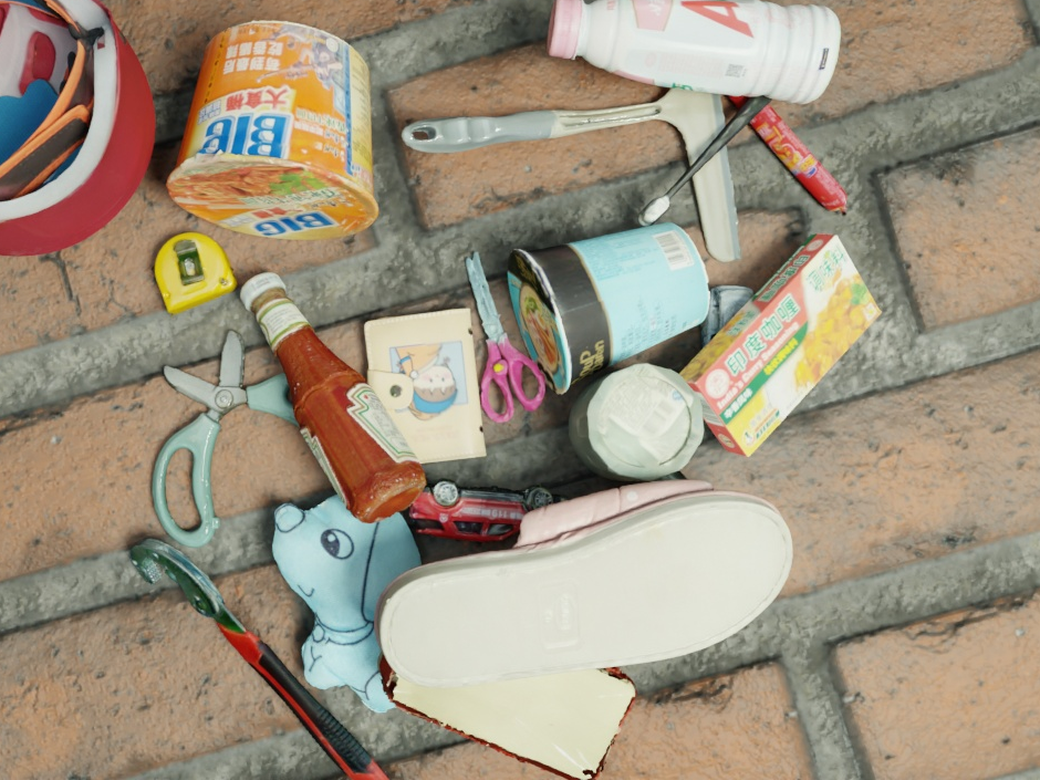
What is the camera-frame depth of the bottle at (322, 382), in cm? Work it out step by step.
Edge pixels: (252, 276), (401, 511)
Physical span across the line of sight: about 20.3 cm
Apparent span = sqrt((401 - 252)^2 + (511 - 276)^2) = 278 px
Focal length: about 1020 px
Depth = focal length * physical span / apparent span = 1020 * 20.3 / 278 = 74.5 cm
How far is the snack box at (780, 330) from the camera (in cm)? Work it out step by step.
Edge pixels: (855, 265), (706, 423)
Physical span across the line of sight: about 15.7 cm
Apparent span = sqrt((855 - 706)^2 + (423 - 265)^2) = 217 px
Depth = focal length * physical span / apparent span = 1020 * 15.7 / 217 = 73.8 cm
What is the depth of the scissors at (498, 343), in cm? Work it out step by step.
Edge pixels: (476, 252), (495, 422)
Physical span across the line of sight: about 13.0 cm
Apparent span = sqrt((495 - 476)^2 + (422 - 252)^2) = 171 px
Depth = focal length * physical span / apparent span = 1020 * 13.0 / 171 = 77.5 cm
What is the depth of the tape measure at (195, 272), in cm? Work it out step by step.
Edge pixels: (156, 283), (226, 255)
Physical span across the line of sight: about 5.8 cm
Apparent span = sqrt((226 - 156)^2 + (283 - 255)^2) = 75 px
Depth = focal length * physical span / apparent span = 1020 * 5.8 / 75 = 78.9 cm
